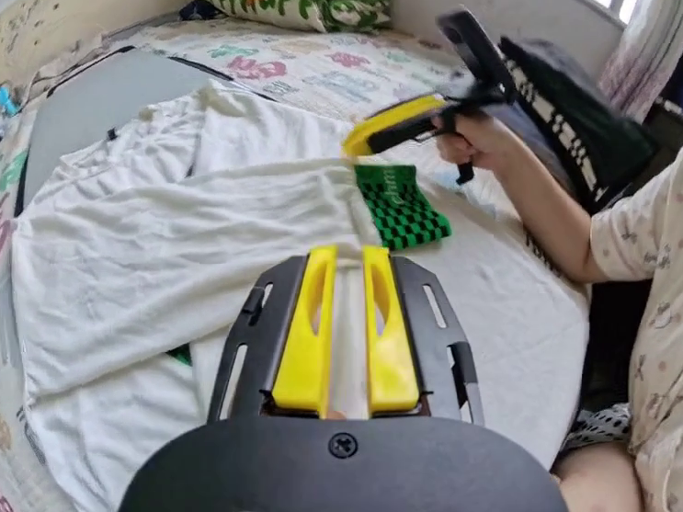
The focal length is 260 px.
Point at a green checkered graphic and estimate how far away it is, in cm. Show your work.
Position in the image: (393, 196)
Opposite edges: (387, 165), (420, 245)
Apparent size = sqrt((420 - 387)^2 + (245 - 165)^2) = 87 px
Real size: about 13.0 cm
Distance = focal length * real size / apparent size = 260 * 13.0 / 87 = 38.9 cm
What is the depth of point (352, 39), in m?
1.231
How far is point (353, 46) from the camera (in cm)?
112.2
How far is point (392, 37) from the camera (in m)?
1.455
